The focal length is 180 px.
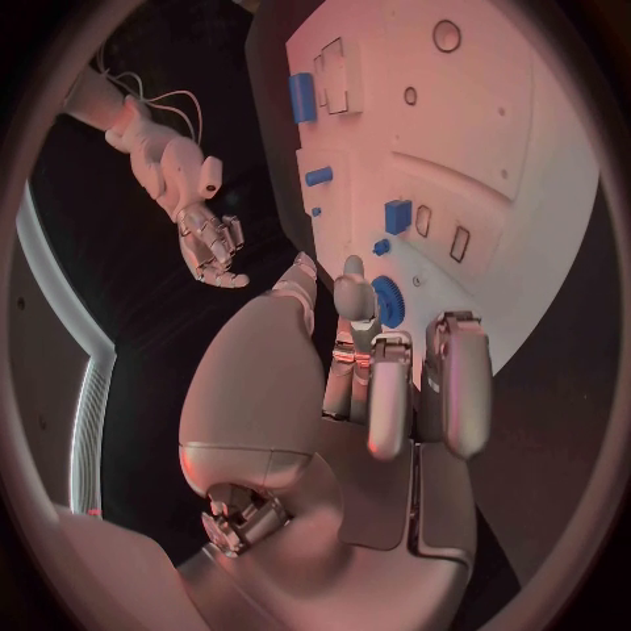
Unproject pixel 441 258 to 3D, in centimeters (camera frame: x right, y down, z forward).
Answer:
(10.6, -4.0, 13.1)

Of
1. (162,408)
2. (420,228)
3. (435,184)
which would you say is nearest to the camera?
(435,184)

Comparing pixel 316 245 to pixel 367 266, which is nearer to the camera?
pixel 367 266

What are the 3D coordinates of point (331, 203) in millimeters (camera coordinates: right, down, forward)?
(19, -127, 233)

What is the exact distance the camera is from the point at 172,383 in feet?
2.522

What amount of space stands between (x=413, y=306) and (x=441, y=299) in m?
0.043

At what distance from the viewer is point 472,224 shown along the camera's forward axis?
0.095m

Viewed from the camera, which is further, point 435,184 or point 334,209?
point 334,209

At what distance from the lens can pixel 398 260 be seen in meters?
0.186

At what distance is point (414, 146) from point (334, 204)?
136mm

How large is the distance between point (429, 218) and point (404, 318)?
0.370 ft

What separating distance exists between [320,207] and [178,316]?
1323mm

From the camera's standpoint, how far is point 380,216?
0.584 feet

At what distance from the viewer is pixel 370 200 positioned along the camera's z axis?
0.595 ft

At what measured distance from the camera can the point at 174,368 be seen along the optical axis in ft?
2.699

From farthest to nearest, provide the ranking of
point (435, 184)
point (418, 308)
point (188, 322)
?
point (188, 322) → point (418, 308) → point (435, 184)

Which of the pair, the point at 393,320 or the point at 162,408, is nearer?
the point at 393,320

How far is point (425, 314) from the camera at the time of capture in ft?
0.591

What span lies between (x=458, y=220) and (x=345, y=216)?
5.91 inches

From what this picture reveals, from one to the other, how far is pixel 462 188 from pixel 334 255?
222 mm

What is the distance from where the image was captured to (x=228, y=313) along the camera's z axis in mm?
1028

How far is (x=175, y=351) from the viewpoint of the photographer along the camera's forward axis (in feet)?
2.935

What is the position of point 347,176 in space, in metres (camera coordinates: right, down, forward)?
(0.036, -0.136, 0.192)
